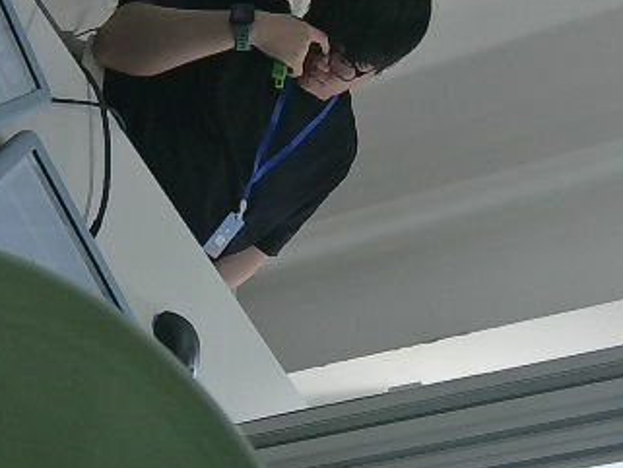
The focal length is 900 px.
> Compute the norm of the vector from the point at (323,20) to the person at (247,115). In feet, please.
0.7
> Given the person at (247,115) and the point at (455,410), return the one closer to the camera.
point at (455,410)
> Let me check the distance from the point at (193,12) to the point at (317,86). In feet, please.
0.8
> If I'm looking through this camera, how far away is the point at (202,28) in feet?
4.8
> Estimate the distance between the camera and the point at (224,366). In feet, please.
4.5
